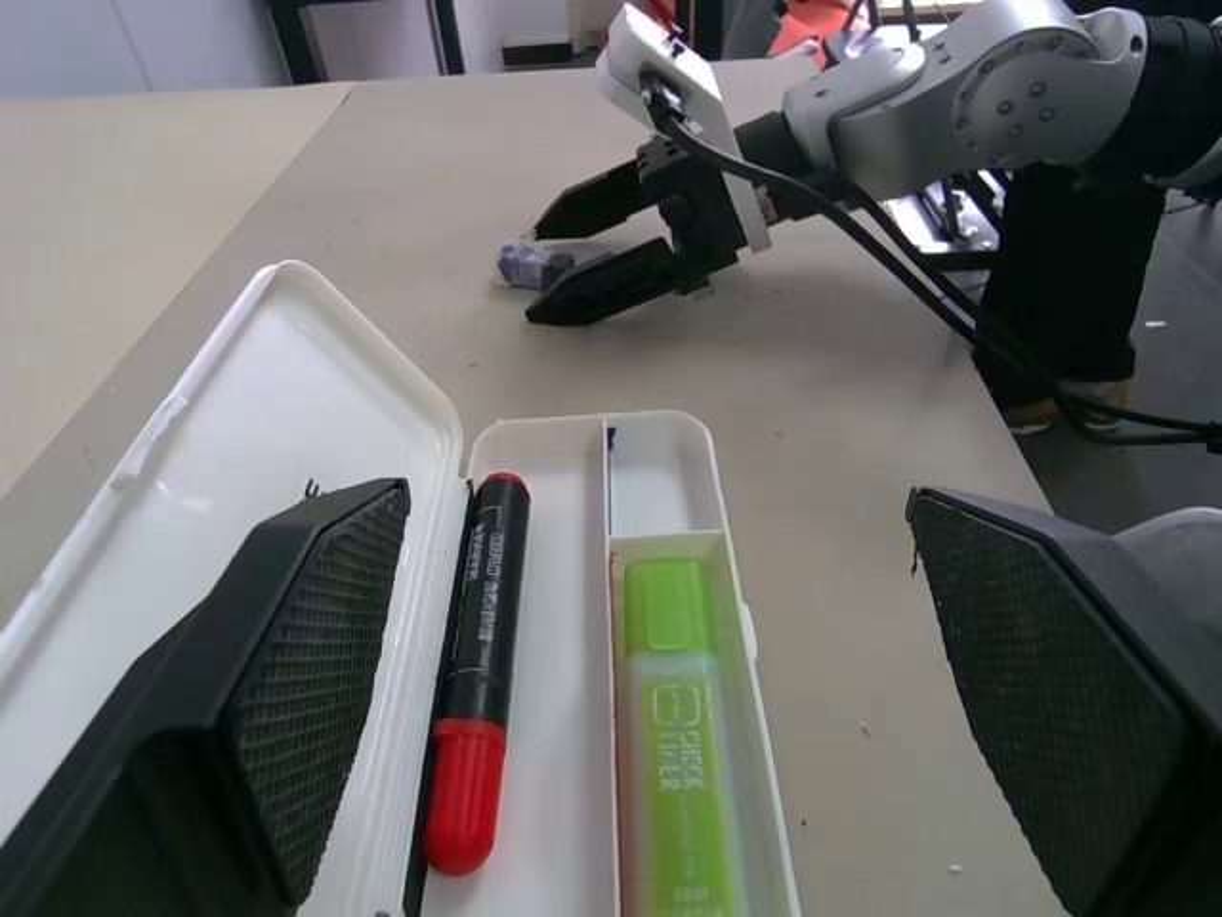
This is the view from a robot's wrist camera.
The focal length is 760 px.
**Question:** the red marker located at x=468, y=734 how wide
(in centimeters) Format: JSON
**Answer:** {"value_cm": 1.7}

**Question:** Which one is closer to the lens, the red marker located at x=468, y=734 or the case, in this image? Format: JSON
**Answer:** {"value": "red marker"}

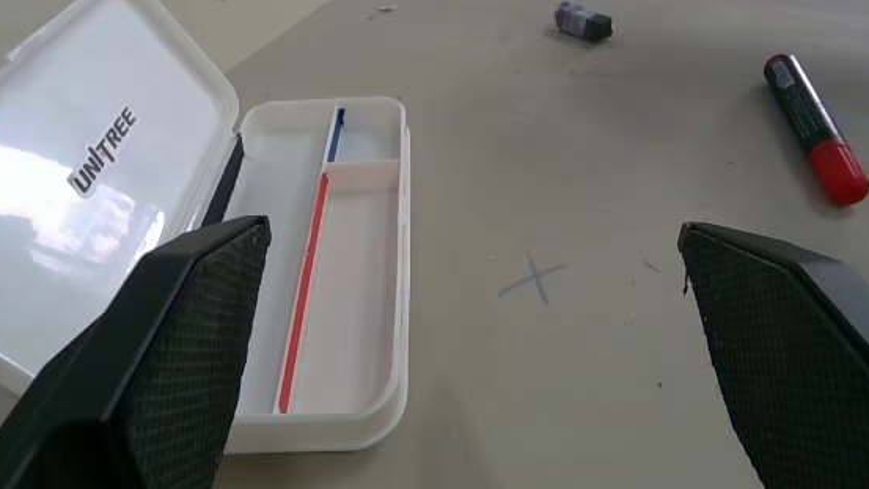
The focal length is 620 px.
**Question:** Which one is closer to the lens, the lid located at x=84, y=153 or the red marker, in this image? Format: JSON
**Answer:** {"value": "lid"}

